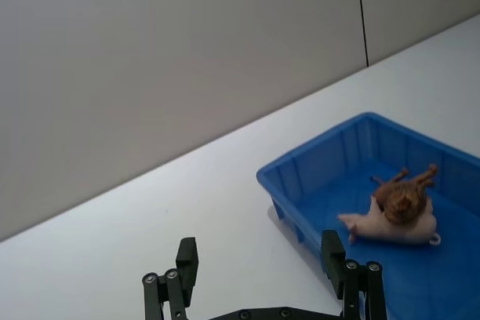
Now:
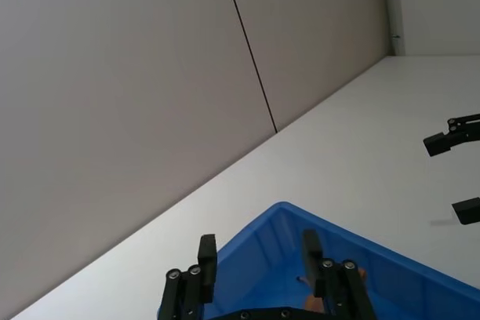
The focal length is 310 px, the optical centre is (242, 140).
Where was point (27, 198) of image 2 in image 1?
[154, 86]
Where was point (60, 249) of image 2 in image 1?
[172, 133]
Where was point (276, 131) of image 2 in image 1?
[368, 65]
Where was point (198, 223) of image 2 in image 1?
[285, 132]
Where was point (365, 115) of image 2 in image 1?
[469, 58]
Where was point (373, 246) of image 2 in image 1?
[451, 150]
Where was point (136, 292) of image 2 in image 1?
[230, 172]
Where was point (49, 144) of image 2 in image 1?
[175, 45]
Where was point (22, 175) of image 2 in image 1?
[153, 67]
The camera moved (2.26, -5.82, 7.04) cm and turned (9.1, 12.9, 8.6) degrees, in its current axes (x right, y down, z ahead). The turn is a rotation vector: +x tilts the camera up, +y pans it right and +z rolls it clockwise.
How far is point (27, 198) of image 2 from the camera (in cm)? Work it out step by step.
Match in image 1: (154, 86)
Lens distortion: small
Without the rotation = (154, 86) rotated by (-9.1, -12.9, -8.6) degrees = (70, 153)
Disparity in y = 153 − 198 = -45 px
Pixels from centre = 153 − 140 = 13 px
Depth = (focal length × move down − pixels from centre × move ahead) ÷ disparity = (310 × (-5.82) − 13 × 7.04) ÷ (-45) = (-1804.2 − 91.52) ÷ (-45) = -1895.72 ÷ (-45) = 42.1 cm
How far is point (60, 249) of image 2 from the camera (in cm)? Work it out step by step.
Match in image 1: (172, 133)
Lens distortion: small
Without the rotation = (172, 133) rotated by (-9.1, -12.9, -8.6) degrees = (96, 201)
Disparity in y = 201 − 249 = -48 px
Pixels from centre = 201 − 140 = 61 px
Depth = (focal length × move down − pixels from centre × move ahead) ÷ disparity = (310 × (-5.82) − 61 × 7.04) ÷ (-48) = (-1804.2 − 429.44) ÷ (-48) = -2233.64 ÷ (-48) = 46.5 cm
